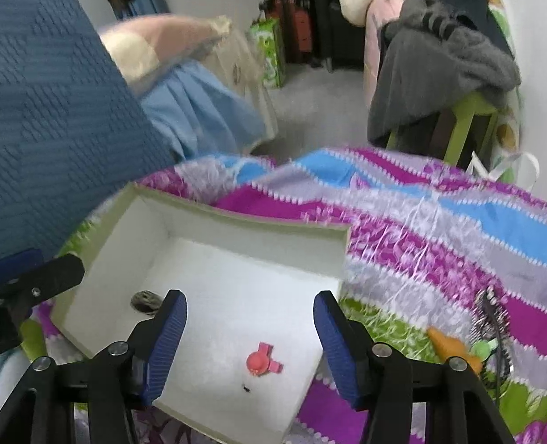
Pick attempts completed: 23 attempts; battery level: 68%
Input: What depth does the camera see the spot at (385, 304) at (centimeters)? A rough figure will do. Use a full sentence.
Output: Along the camera's viewing axis, the spot at (385, 304) is 27 cm out.
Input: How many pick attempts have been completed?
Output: 23 attempts
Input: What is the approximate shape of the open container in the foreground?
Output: Rectangular
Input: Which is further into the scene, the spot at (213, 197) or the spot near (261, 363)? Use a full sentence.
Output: Of the spot at (213, 197) and the spot near (261, 363), the more distant from the viewpoint is the spot at (213, 197).
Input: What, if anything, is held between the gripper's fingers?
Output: Nothing
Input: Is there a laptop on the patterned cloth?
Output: No, there is no laptop on the patterned cloth.
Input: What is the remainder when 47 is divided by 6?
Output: The remainder is 5.
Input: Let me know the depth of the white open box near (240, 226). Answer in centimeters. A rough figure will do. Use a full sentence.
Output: From where the picture was taken, the white open box near (240, 226) is about 25 cm away.
